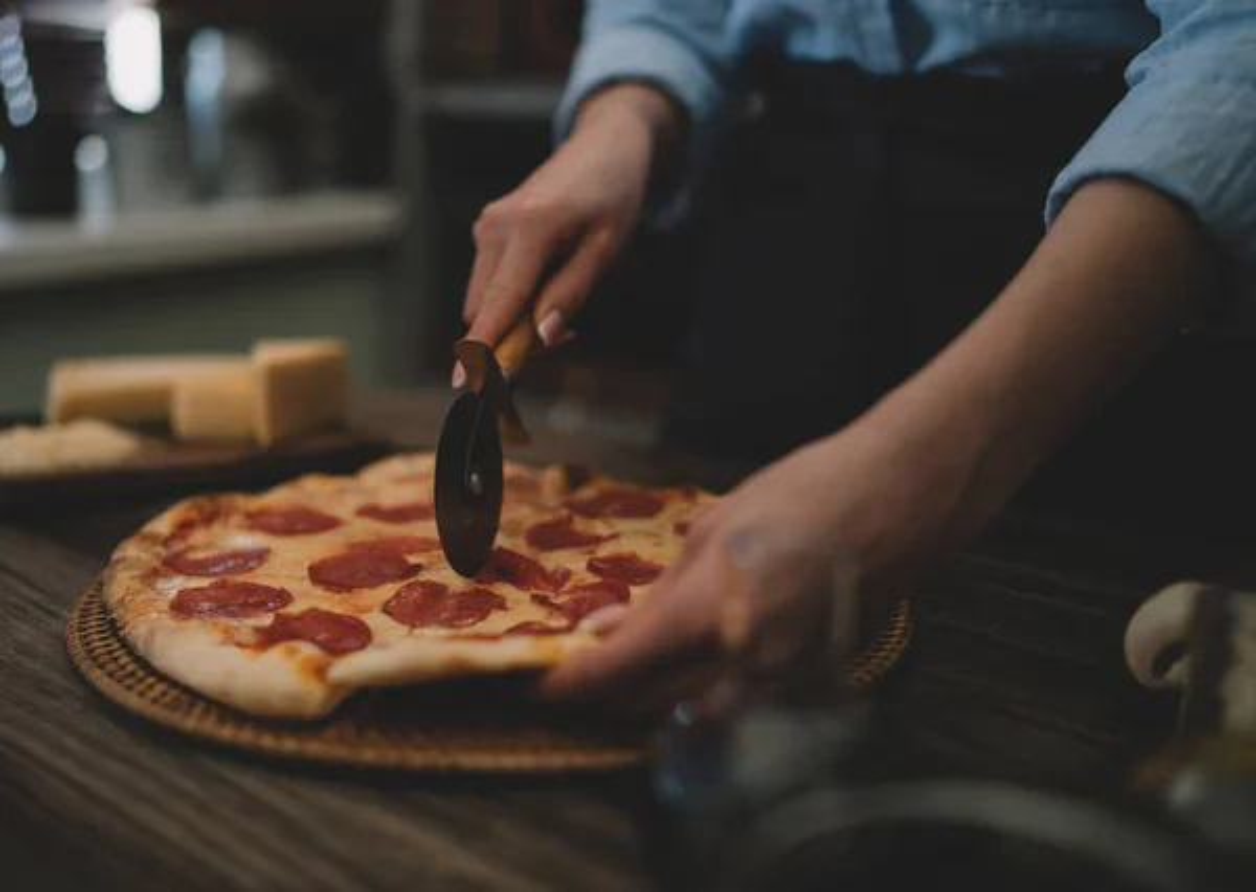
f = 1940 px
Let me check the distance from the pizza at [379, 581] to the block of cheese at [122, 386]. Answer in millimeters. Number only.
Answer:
369
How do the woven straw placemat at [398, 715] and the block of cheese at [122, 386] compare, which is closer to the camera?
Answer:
woven straw placemat
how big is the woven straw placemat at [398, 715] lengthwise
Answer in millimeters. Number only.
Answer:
317
